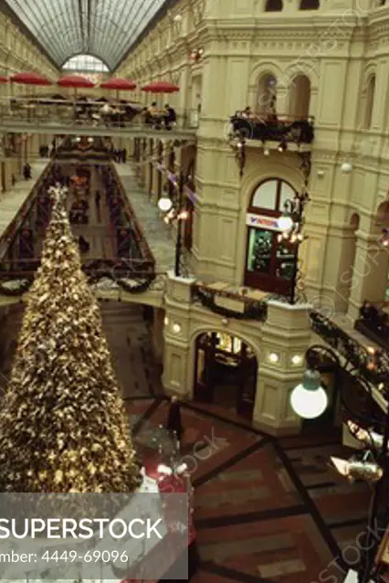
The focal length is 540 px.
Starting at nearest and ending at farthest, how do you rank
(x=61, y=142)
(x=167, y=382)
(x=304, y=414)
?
(x=304, y=414)
(x=167, y=382)
(x=61, y=142)

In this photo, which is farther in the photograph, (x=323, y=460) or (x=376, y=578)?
(x=323, y=460)

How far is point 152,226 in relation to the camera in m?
29.6

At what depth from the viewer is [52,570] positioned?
474 inches

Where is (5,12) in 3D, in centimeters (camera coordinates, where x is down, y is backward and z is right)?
(-2042, -3911, -1378)

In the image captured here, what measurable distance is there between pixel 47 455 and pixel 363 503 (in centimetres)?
926

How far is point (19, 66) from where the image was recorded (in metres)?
46.7

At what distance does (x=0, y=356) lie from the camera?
23638mm

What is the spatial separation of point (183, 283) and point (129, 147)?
160 ft

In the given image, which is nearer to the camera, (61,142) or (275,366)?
(275,366)

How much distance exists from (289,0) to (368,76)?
402 cm

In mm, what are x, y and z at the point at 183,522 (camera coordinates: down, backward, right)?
(5574, -13870, -223)

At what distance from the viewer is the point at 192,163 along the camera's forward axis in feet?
86.8

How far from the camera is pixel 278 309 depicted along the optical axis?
17353mm

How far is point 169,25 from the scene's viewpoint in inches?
1321

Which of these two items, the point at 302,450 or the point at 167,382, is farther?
the point at 167,382

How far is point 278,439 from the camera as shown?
60.2 ft

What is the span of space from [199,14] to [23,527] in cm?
2190

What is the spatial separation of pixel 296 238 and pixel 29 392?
8.12 m

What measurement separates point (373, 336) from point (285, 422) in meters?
4.35

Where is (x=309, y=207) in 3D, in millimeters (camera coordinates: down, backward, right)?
(-3000, -19048, 4108)

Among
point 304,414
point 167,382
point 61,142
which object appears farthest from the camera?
point 61,142

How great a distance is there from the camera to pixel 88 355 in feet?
35.1
